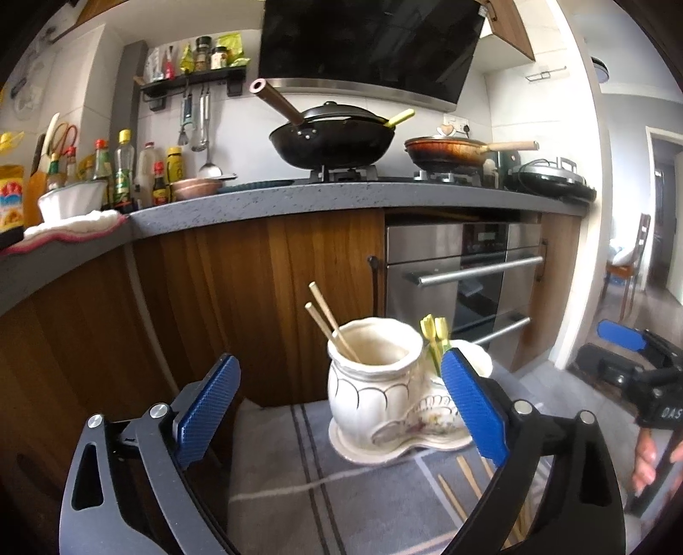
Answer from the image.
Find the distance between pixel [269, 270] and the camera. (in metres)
0.444 m.

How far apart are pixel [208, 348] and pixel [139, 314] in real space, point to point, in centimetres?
15.1 cm.

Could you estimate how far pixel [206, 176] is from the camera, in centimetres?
80.5 cm.

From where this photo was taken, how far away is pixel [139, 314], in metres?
0.366 m.

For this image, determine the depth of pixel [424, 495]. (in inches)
7.9 in.

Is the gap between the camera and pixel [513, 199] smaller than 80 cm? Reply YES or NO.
YES.

